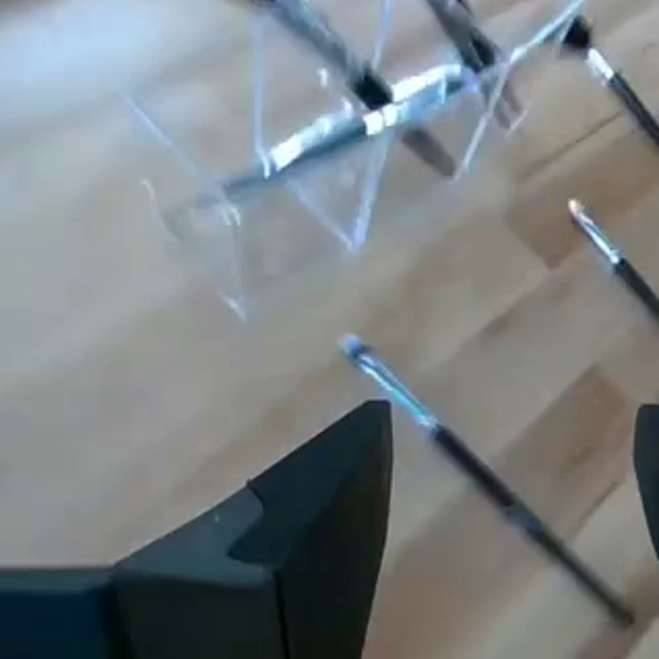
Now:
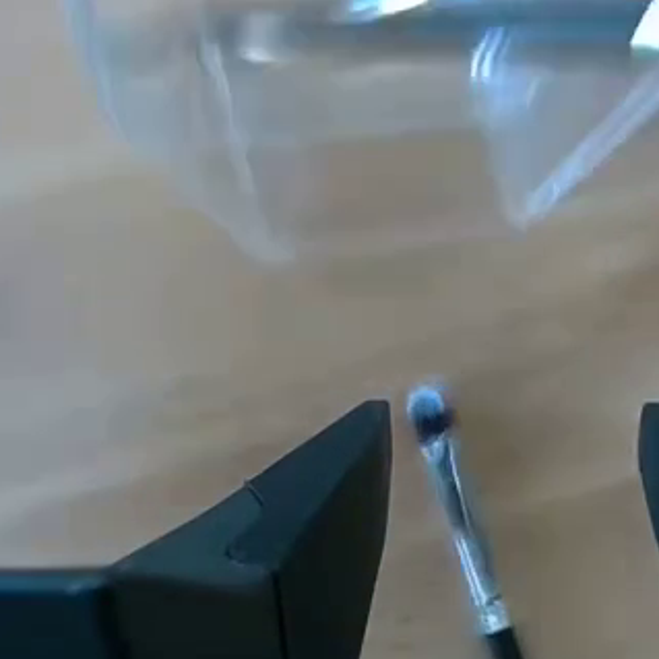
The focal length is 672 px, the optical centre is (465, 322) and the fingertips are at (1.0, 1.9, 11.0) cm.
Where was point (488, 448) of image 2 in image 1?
[391, 354]
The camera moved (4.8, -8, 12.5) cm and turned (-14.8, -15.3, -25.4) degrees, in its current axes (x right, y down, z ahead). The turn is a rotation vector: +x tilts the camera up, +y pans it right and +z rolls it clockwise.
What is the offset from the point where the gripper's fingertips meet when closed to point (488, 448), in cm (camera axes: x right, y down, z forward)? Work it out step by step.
In image 1: (391, 354)
Lens distortion: small
Corrected for the turn = (391, 354) rotated by (14.8, 15.3, 25.4) degrees = (600, 187)
Shift in y = 187 − 448 = -261 px
Pixels from centre = 187 − 322 = -135 px
Depth = (focal length × move down − pixels from centre × move ahead) / shift = (672 × (-8) − (-135) × 12.5) / (-261) = (-5376 − (-1687.5)) / (-261) = -3688.5 / (-261) = 14.1 cm
Right of the camera = (x − centre x) × depth / focal length = (488 − 465) × 14.1 / 672 = 0.5 cm
Down from the camera = (y − centre y) × depth / focal length = (448 − 322) × 14.1 / 672 = 2.6 cm
From the fingertips = (right, down, depth) − fingertips = (0.5, 2.6, 14.1) − (1.0, 1.9, 11.0) = (-0.5, 0.7, 3.1) cm
Would the fingertips close on that exact spot? no
